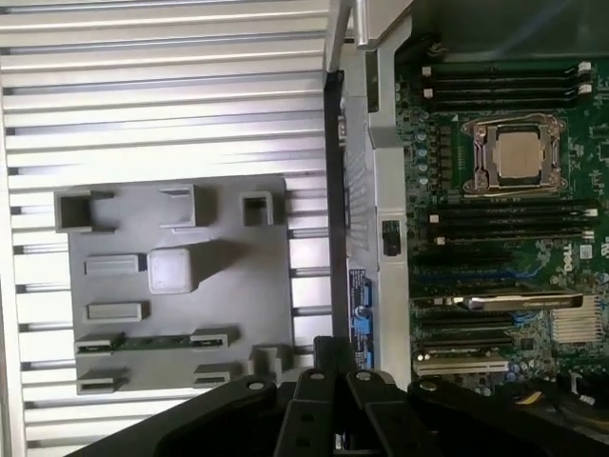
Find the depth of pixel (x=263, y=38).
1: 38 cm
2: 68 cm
1

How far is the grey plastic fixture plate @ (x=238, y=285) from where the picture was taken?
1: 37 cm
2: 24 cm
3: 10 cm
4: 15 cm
1

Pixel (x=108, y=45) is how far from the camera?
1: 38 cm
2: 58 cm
1

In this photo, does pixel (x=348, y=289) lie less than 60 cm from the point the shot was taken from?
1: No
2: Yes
2

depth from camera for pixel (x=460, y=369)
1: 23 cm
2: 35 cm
2

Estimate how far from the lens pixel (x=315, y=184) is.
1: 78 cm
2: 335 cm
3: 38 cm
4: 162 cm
3

